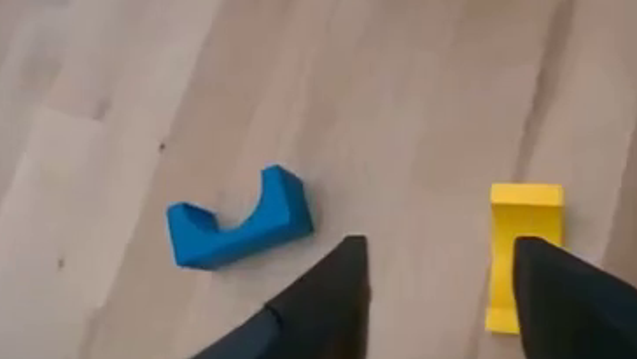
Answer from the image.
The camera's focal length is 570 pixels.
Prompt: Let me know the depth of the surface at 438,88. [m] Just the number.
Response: 0.285

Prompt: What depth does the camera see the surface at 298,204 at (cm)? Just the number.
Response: 27.9

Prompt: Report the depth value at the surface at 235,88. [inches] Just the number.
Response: 12.8

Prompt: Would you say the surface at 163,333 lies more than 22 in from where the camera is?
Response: No.

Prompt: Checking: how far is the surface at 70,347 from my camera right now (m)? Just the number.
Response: 0.317

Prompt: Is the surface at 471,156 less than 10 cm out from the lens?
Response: No.

